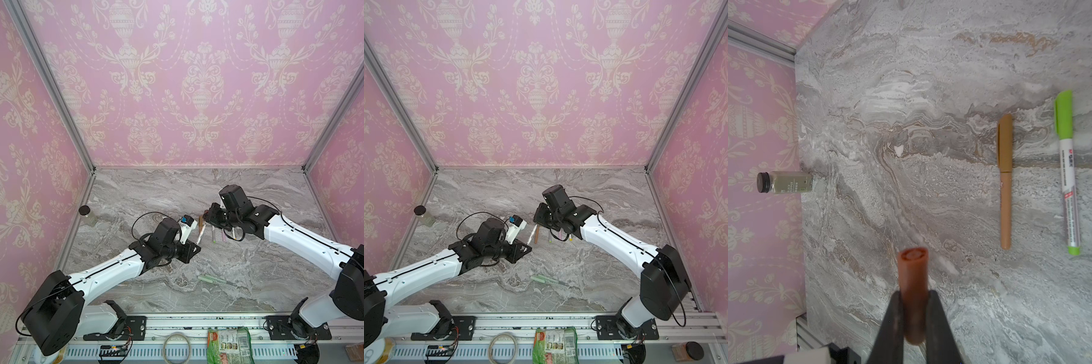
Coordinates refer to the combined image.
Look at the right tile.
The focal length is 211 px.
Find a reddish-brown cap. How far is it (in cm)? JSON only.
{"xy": [913, 269], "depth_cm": 8.1}
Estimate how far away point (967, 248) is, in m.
0.269
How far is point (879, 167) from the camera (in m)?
0.373
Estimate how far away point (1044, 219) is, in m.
0.215
